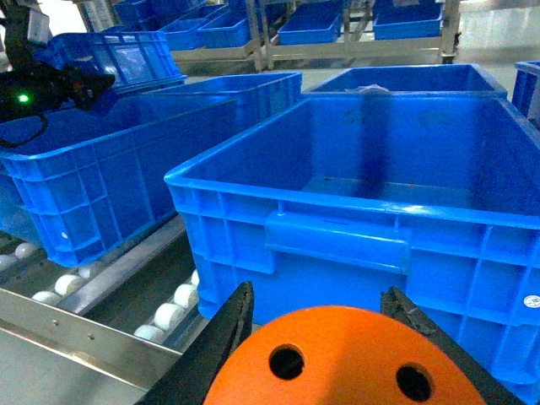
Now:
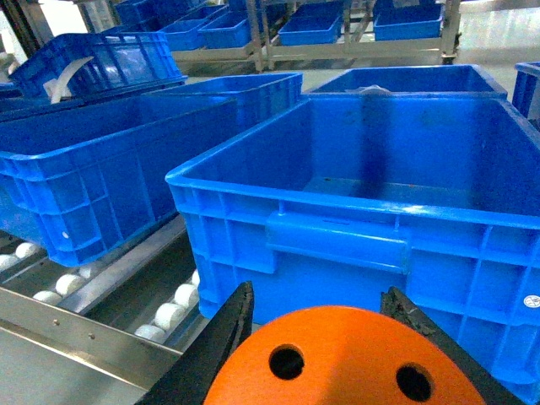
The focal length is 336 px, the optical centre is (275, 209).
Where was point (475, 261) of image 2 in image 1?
[475, 261]
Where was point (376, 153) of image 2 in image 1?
[376, 153]
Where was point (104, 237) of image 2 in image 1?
[103, 237]
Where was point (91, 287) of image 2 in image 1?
[90, 287]
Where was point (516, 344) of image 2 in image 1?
[516, 344]
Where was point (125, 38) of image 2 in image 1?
[124, 37]
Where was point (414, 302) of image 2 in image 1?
[414, 302]
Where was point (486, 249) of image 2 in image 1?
[486, 249]
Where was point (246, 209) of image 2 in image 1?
[246, 209]
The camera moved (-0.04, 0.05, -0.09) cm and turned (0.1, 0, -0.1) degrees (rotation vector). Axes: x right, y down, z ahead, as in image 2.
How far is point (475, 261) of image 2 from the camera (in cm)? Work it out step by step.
In image 1: (475, 261)
Lens distortion: small
Without the rotation = (475, 261) rotated by (-0.1, 0, 0.1) degrees = (475, 262)
Shift in y = 262 − 261 = 1 px, too small to triangulate
Estimated depth ≈ 22.7 cm
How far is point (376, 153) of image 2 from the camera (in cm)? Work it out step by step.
In image 1: (376, 153)
Lens distortion: small
Without the rotation = (376, 153) rotated by (-0.1, 0, 0.1) degrees = (376, 154)
Shift in y = 154 − 153 = 1 px, too small to triangulate
Estimated depth ≈ 64.7 cm
